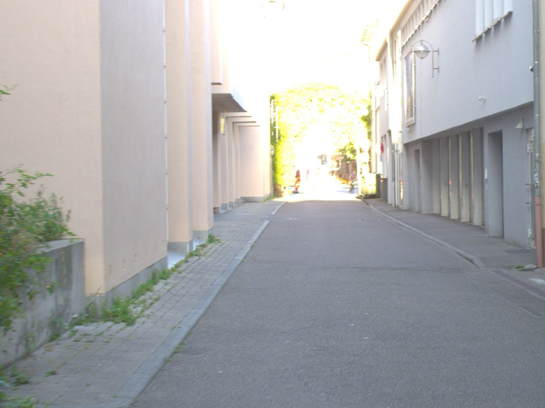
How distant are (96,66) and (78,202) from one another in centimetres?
135

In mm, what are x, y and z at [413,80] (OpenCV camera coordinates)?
(5510, -4817, 51664)

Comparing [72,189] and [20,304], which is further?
[72,189]

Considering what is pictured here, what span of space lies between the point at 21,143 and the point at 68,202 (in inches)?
29.5

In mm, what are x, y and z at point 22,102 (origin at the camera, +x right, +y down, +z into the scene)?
(-2478, -1005, 13144)

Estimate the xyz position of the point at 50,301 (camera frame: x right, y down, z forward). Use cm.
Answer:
(-185, 81, 1107)

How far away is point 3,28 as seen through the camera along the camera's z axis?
13137 mm

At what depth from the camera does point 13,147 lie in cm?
1319

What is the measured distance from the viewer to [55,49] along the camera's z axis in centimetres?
1312

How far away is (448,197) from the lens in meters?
46.3

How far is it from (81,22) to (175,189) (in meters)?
6.06

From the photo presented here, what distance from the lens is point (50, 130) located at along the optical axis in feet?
43.2

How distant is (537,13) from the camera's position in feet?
76.3

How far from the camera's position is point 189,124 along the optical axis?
22.7 metres

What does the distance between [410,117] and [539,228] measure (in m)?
29.2

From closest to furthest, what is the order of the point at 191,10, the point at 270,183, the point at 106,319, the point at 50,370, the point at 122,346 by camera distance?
the point at 50,370 → the point at 122,346 → the point at 106,319 → the point at 191,10 → the point at 270,183

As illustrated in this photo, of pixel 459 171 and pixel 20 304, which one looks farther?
pixel 459 171

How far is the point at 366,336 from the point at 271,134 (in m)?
53.0

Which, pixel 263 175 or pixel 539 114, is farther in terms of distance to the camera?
pixel 263 175

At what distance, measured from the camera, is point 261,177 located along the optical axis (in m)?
65.6

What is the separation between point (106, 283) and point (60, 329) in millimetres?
1778

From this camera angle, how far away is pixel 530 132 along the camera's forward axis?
25211mm

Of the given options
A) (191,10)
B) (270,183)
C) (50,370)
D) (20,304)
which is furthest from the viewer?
(270,183)
